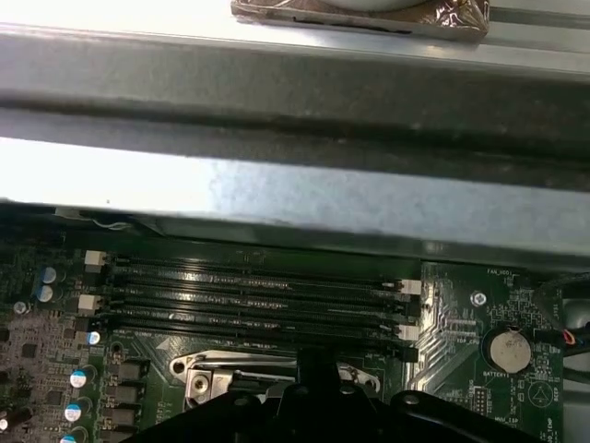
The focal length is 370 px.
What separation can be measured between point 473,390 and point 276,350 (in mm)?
99

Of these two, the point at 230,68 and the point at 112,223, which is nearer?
the point at 230,68

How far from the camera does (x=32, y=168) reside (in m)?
0.039

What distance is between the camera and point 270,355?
0.178 meters

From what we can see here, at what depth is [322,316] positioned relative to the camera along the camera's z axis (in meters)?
0.181

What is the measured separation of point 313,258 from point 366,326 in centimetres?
4.2

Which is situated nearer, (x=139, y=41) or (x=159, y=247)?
(x=139, y=41)

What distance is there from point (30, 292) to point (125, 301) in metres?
0.050

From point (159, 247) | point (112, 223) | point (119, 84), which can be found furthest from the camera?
point (159, 247)

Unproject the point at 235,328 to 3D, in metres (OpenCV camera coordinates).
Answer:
(-0.028, 0.050, 0.180)

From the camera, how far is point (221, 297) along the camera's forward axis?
0.596ft

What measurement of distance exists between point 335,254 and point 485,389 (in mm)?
99

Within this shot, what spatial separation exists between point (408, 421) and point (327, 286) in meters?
0.090

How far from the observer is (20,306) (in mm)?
180

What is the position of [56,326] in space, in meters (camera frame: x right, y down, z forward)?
(-0.118, 0.050, 0.180)

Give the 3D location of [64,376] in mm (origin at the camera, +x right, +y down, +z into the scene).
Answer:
(-112, 74, 177)

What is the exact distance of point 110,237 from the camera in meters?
0.186

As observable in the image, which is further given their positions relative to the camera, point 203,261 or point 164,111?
point 203,261

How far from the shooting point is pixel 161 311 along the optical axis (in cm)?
18.1

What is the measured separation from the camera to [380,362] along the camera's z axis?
17.9cm

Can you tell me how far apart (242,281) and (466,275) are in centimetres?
11.3

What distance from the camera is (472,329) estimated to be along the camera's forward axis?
182 mm

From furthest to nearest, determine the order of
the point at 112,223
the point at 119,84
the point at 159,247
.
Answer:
the point at 159,247
the point at 112,223
the point at 119,84
